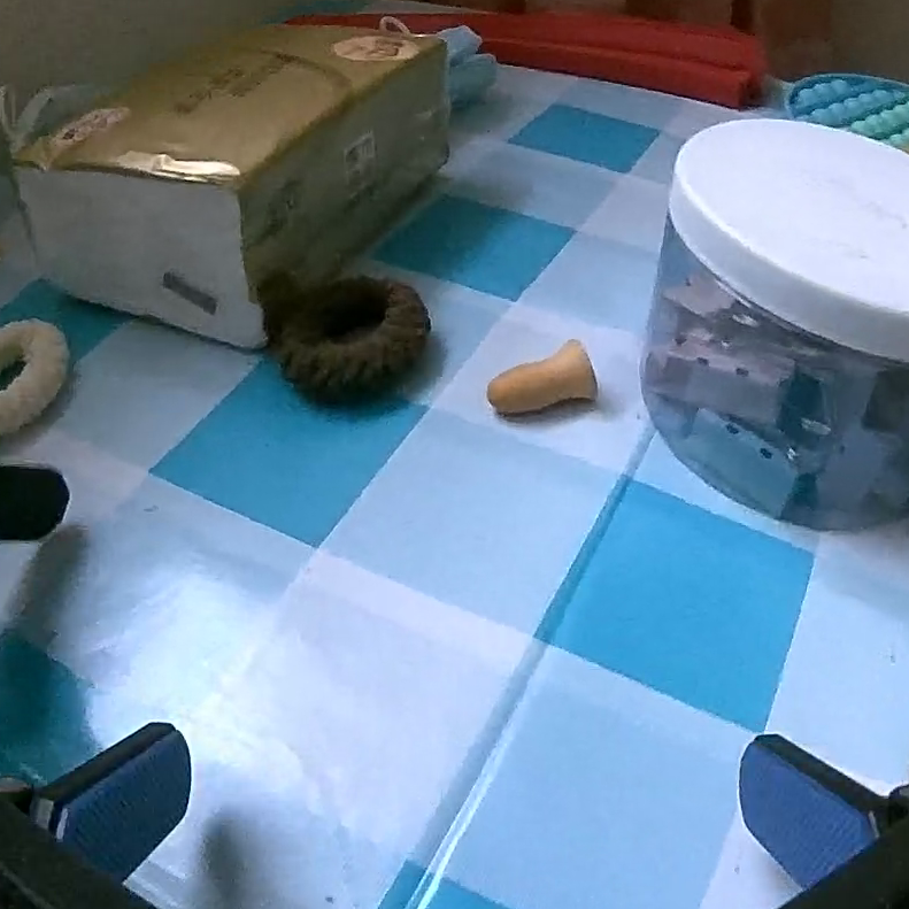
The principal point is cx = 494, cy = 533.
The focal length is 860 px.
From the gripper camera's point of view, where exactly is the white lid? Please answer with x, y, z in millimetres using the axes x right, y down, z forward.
80, -69, 172
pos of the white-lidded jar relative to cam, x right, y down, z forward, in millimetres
74, -47, 159
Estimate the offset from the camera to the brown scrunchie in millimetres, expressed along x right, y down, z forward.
-37, -57, 239
